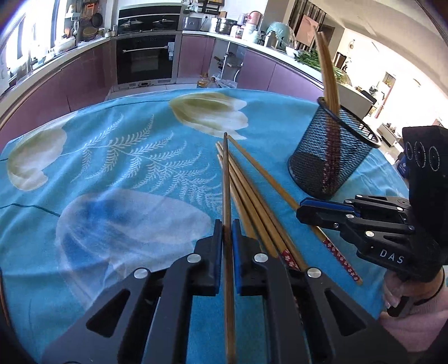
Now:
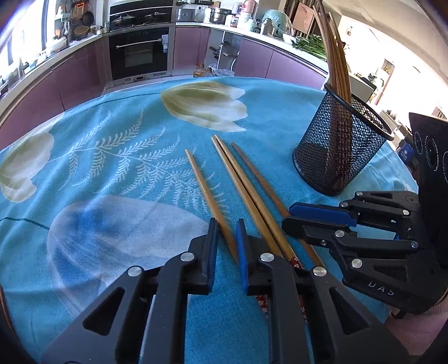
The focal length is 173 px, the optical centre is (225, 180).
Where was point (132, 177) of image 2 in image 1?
[143, 174]
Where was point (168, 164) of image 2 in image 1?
[176, 165]
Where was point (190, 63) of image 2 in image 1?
[194, 72]
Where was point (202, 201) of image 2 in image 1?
[205, 198]
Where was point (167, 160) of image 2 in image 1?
[175, 161]
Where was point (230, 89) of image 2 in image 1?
[233, 100]
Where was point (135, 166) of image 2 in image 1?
[146, 165]
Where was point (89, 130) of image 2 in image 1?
[102, 129]
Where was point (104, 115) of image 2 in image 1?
[117, 117]
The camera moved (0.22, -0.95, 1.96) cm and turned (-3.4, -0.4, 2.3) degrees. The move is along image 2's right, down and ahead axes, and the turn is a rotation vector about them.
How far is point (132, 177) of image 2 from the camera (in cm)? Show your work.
In image 1: (143, 174)
Lens distortion: too large to triangulate
Estimated depth ≈ 13.6 cm
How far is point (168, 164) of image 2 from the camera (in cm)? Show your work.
In image 1: (176, 165)
Lens distortion: small
Corrected for the turn = (176, 165) rotated by (3.4, 0.4, -2.3) degrees = (176, 157)
Shift in x = 176 − 168 = 8 px, too small to triangulate
Estimated depth ≈ 15.2 cm
